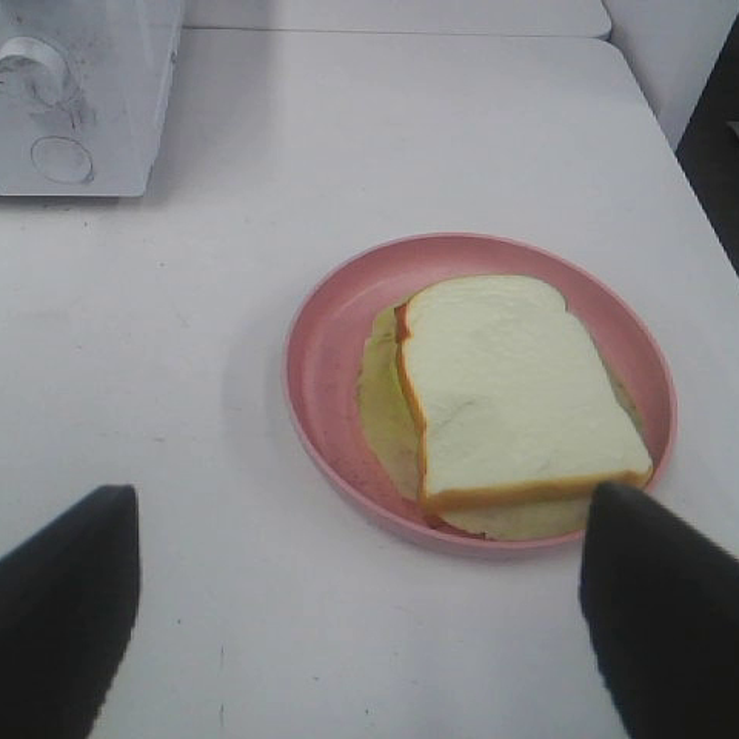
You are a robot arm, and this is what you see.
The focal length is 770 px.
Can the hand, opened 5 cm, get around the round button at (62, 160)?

Yes.

